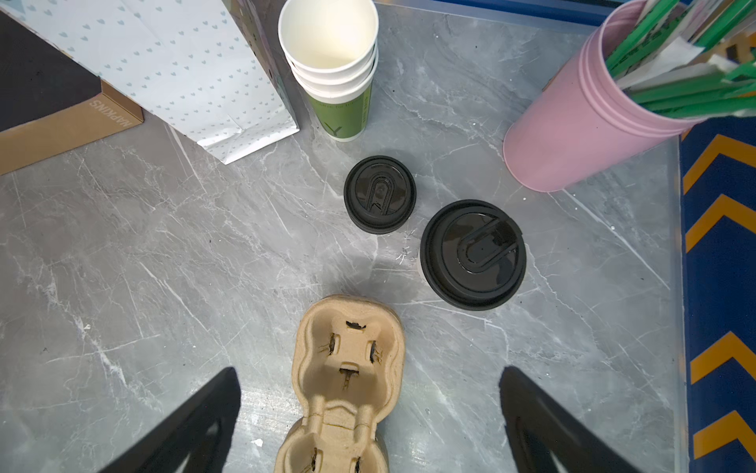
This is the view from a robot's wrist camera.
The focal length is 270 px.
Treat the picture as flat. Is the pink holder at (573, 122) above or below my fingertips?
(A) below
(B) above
(B)
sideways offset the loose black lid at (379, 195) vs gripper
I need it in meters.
Right 0.009 m.
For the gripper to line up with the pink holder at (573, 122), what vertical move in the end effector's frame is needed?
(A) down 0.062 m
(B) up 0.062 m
(B)
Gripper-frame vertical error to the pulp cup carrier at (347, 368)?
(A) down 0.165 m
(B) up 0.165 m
(A)
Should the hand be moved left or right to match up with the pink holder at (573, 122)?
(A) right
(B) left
(A)
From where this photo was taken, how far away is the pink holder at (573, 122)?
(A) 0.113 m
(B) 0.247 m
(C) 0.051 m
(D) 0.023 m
(B)
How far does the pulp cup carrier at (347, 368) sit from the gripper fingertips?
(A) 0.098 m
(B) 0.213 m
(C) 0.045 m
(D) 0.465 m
(B)
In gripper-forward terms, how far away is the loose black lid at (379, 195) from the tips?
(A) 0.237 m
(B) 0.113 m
(A)
